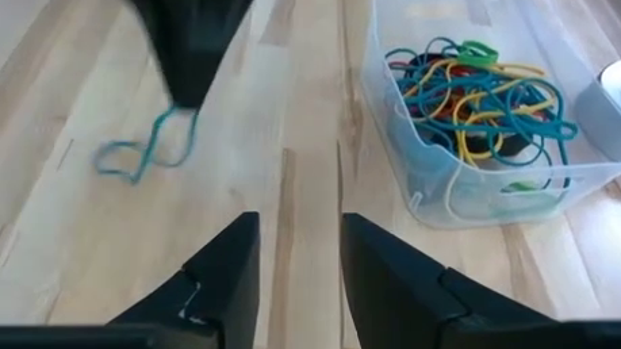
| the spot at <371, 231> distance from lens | 3.8 inches |
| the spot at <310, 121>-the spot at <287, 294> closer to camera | the spot at <287, 294> |
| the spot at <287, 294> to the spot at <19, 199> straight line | 7.8 inches |
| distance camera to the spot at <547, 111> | 12.7 inches |
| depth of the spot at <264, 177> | 13.1 inches |
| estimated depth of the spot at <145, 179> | 12.4 inches |
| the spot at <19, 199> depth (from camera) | 11.4 inches |
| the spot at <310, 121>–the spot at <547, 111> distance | 6.9 inches |
